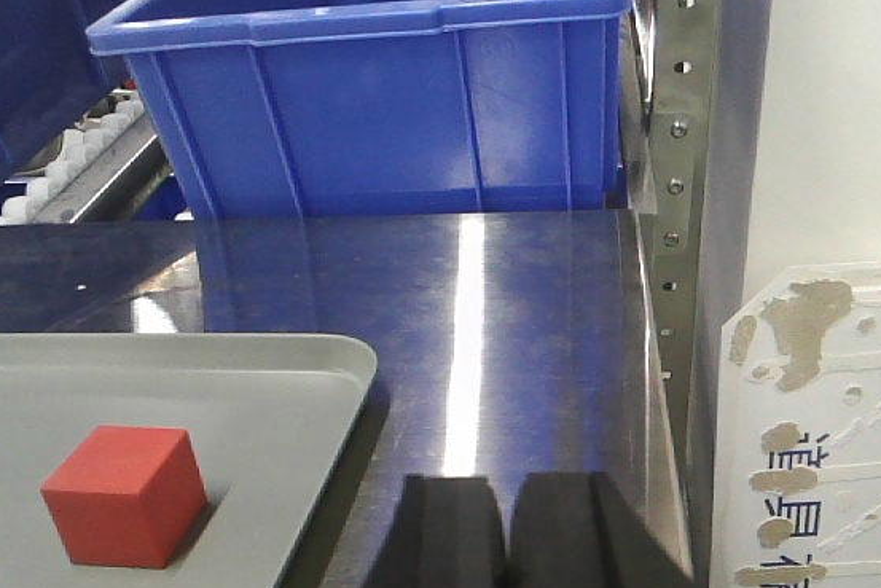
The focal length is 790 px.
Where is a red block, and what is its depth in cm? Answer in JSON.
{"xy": [123, 497], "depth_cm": 26.2}
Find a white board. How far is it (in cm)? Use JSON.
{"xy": [865, 467], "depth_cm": 88.2}
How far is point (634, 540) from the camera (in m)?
0.096
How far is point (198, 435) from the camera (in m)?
0.351
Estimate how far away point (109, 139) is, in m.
0.774
